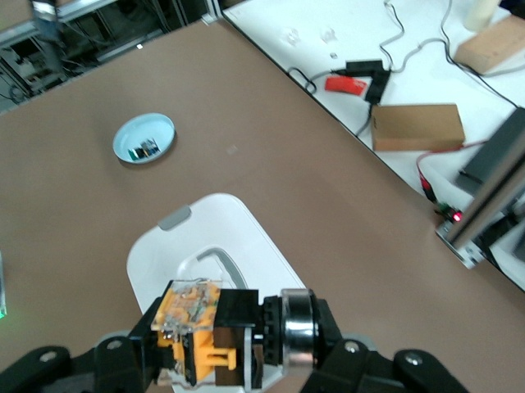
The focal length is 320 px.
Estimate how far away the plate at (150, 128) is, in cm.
91.1
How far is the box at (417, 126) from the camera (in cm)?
74.5
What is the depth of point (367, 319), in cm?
59.6
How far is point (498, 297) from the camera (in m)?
0.58
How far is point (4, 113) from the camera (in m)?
1.12
